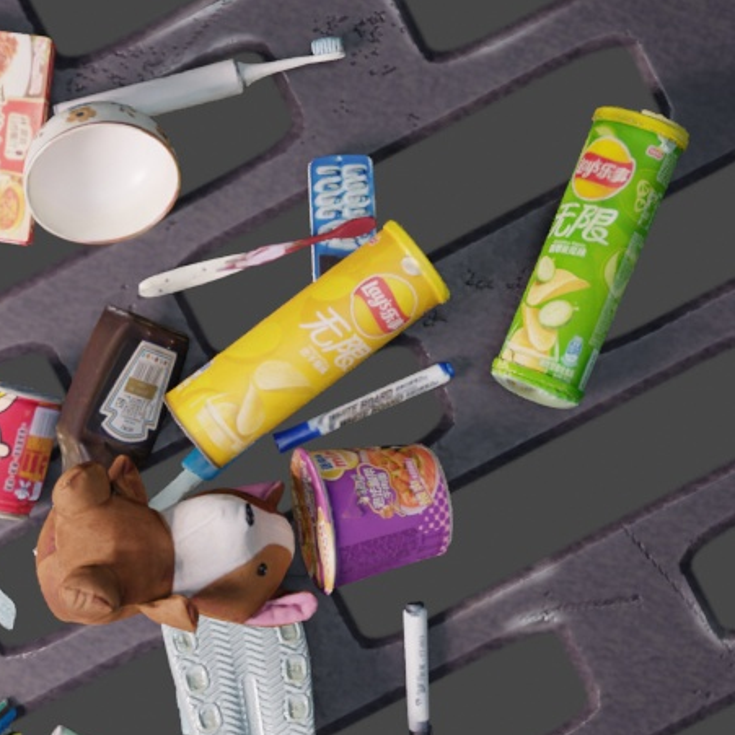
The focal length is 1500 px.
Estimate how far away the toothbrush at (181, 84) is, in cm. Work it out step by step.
Opposite edges: (55, 115), (343, 41)
Real size across the line of sight ≈ 22.1 cm
Size in pixels = √((343 − 55)² + (115 − 41)²) = 297 px
Distance from the camera = focal length × real size / size in pixels = 1500 × 22.1 / 297 = 111.6 cm
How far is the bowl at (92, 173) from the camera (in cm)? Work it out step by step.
Opposite edges: (23, 174), (180, 174)
Real size across the line of sight ≈ 11.5 cm
Size in pixels = 180 − 23 = 157 px
Distance from the camera = focal length × real size / size in pixels = 1500 × 11.5 / 157 = 109.9 cm
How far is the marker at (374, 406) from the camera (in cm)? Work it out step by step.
Opposite edges: (275, 445), (453, 368)
Real size across the line of sight ≈ 14.8 cm
Size in pixels = √((453 − 275)² + (445 − 368)²) = 194 px
Distance from the camera = focal length × real size / size in pixels = 1500 × 14.8 / 194 = 114.4 cm
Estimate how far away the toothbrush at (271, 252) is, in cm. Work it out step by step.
Opposite edges: (136, 293), (374, 221)
Real size across the line of sight ≈ 18.5 cm
Size in pixels = √((374 − 136)² + (293 − 221)²) = 249 px
Distance from the camera = focal length × real size / size in pixels = 1500 × 18.5 / 249 = 111.4 cm
